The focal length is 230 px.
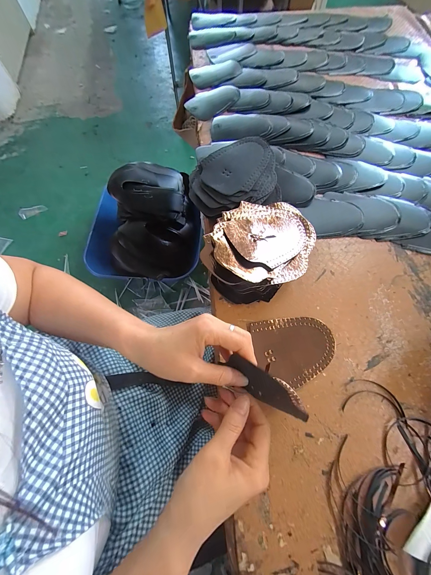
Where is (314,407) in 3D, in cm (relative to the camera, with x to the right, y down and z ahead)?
(13.3, 16.0, 30.8)

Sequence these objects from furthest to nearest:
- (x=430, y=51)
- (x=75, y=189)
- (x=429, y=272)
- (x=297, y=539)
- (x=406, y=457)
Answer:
(x=75, y=189), (x=430, y=51), (x=429, y=272), (x=406, y=457), (x=297, y=539)

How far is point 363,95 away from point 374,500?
775 mm

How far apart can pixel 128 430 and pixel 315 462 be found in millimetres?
253

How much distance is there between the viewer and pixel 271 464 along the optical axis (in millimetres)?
286

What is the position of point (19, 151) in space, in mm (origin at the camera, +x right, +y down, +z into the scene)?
(-1242, -865, 1501)

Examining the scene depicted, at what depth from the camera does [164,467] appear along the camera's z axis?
338 millimetres

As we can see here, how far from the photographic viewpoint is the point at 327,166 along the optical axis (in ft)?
1.52

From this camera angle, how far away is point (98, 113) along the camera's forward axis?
1656mm

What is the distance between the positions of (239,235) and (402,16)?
0.99 metres

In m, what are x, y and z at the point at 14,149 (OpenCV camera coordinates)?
(-1.280, -0.884, 1.506)

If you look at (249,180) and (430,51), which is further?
(430,51)

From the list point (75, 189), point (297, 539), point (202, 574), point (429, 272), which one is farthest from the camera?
point (75, 189)

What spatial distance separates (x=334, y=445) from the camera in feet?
0.95

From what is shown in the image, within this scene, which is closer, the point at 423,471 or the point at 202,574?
the point at 423,471

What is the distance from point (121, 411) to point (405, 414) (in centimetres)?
38.9

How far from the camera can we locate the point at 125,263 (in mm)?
1021

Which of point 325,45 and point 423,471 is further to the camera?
point 325,45

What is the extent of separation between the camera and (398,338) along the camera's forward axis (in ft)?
1.12

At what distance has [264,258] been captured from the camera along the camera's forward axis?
0.32 metres

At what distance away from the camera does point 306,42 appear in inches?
25.53

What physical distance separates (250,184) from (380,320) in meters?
0.30

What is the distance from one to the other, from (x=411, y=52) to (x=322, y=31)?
24.7 centimetres
